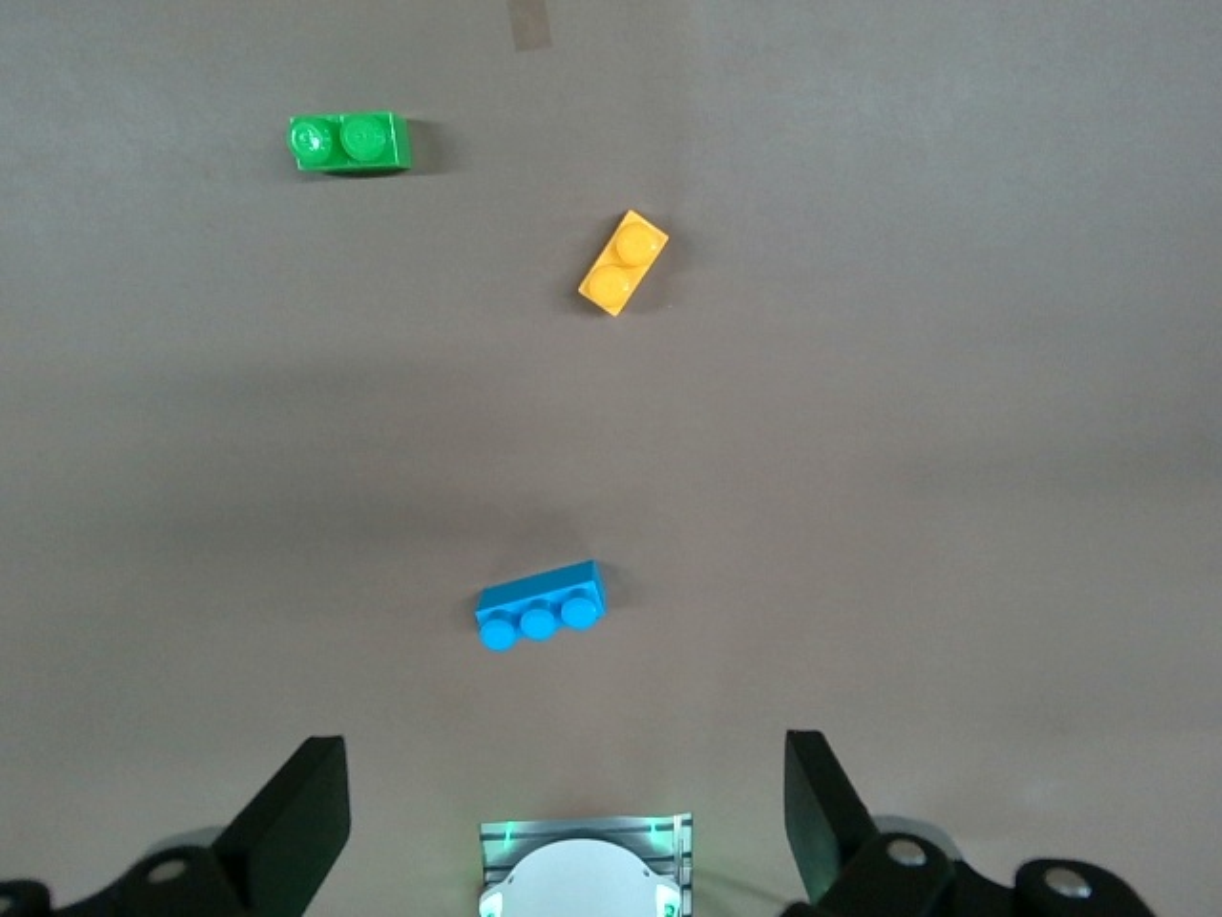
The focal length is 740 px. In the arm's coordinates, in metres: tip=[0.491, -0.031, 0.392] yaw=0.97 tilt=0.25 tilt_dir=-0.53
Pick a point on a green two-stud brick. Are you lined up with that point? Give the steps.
Green two-stud brick: at (346, 142)
Going straight down, the gripper lands at: (590, 369)
Error right in the picture ≈ -0.140 m
Error up in the picture ≈ 0.154 m
Picture right, in the arm's axes = (cos(yaw), sin(yaw)) = (cos(0.97), sin(0.97)) = (0.565, 0.825)
Picture up, in the arm's axes = (-sin(yaw), cos(yaw)) = (-0.825, 0.565)
Move = error right × picture right + error up × picture up = -0.140 × (0.565, 0.825) + 0.154 × (-0.825, 0.565) = (-0.206, -0.028) m
New position = tip + move = (0.491, -0.031) + (-0.206, -0.028) = (0.285, -0.059) m
Length of the move = √((-0.206)² + (-0.028)²) = 0.208 m
Lined up (within 0.02 m)? 0.208 ≥ 0.02, so no
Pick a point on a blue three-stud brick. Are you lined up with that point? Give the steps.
Blue three-stud brick: at (541, 608)
Going straight down, the gripper lands at: (590, 369)
Error right in the picture ≈ -0.041 m
Error up in the picture ≈ -0.168 m
Picture right, in the arm's axes = (cos(yaw), sin(yaw)) = (cos(0.97), sin(0.97)) = (0.565, 0.825)
Picture up, in the arm's axes = (-sin(yaw), cos(yaw)) = (-0.825, 0.565)
Move = error right × picture right + error up × picture up = -0.041 × (0.565, 0.825) + (-0.168) × (-0.825, 0.565) = (0.115, -0.129) m
New position = tip + move = (0.491, -0.031) + (0.115, -0.129) = (0.606, -0.160) m
Length of the move = √(0.115² + (-0.129)²) = 0.173 m
Lined up (within 0.02 m)? 0.173 ≥ 0.02, so no
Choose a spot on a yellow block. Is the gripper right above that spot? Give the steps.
Yellow block: at (623, 266)
Going straight down, the gripper lands at: (590, 369)
Error right in the picture ≈ 0.025 m
Error up in the picture ≈ 0.075 m
Picture right, in the arm's axes = (cos(yaw), sin(yaw)) = (cos(0.97), sin(0.97)) = (0.565, 0.825)
Picture up, in the arm's axes = (-sin(yaw), cos(yaw)) = (-0.825, 0.565)
Move = error right × picture right + error up × picture up = 0.025 × (0.565, 0.825) + 0.075 × (-0.825, 0.565) = (-0.048, 0.063) m
New position = tip + move = (0.491, -0.031) + (-0.048, 0.063) = (0.443, 0.032) m
Length of the move = √((-0.048)² + 0.063²) = 0.079 m
Lined up (within 0.02 m)? 0.079 ≥ 0.02, so no
